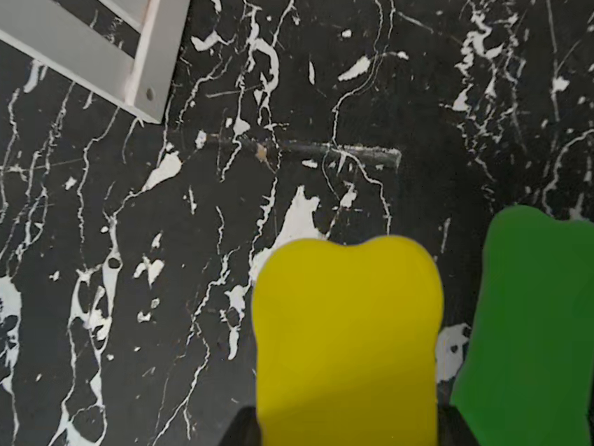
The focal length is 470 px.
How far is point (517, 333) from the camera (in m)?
0.142
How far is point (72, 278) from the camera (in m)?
0.221
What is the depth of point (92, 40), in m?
0.195
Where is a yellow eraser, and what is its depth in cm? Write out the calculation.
Location: (347, 391)
Endpoints: (256, 405), (436, 405)
Size in the image = 436 - 256 = 180 px
True size ~ 3.2 cm
Depth = focal length * true size / size in the image = 470 * 3.2 / 180 = 8.4 cm
